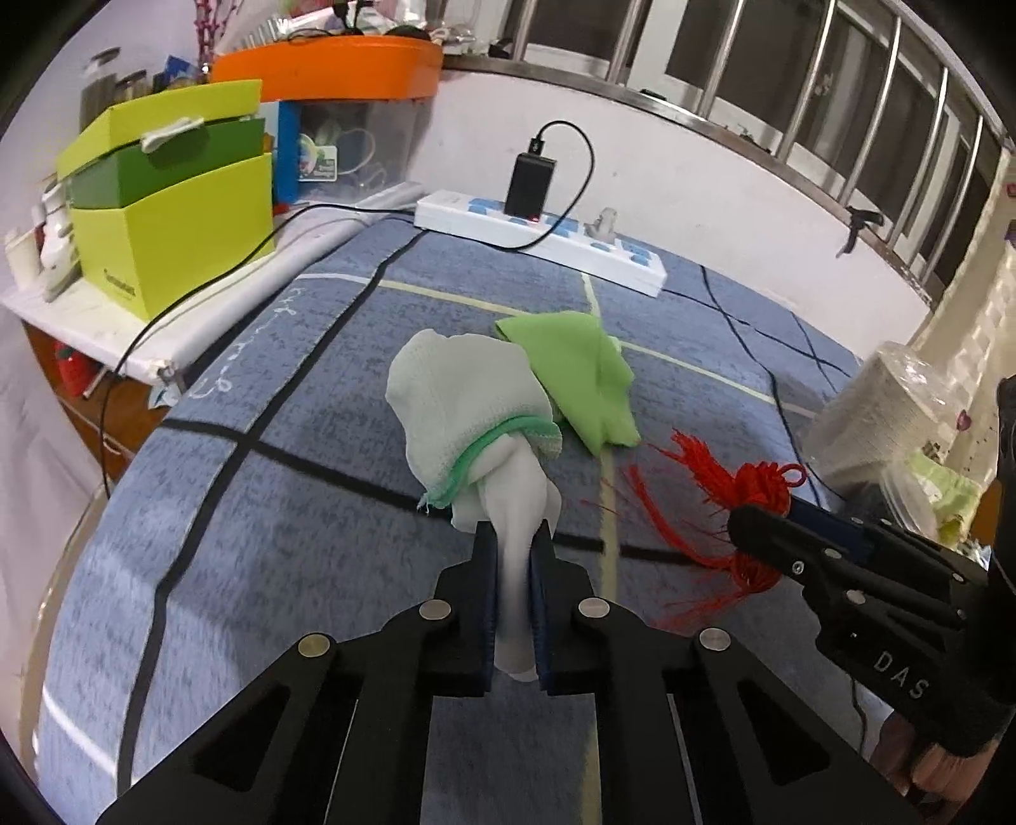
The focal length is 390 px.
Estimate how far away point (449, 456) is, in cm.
11.7
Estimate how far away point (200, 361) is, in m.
0.21
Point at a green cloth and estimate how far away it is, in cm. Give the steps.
Pixel: (576, 362)
Edge pixels: (539, 314), (638, 442)
Apparent size = √((638 - 539)² + (442 - 314)²) = 162 px
Actual size ≈ 9.1 cm
Distance = focal length × actual size / apparent size = 390 × 9.1 / 162 = 21.9 cm
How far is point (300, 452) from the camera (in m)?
0.15
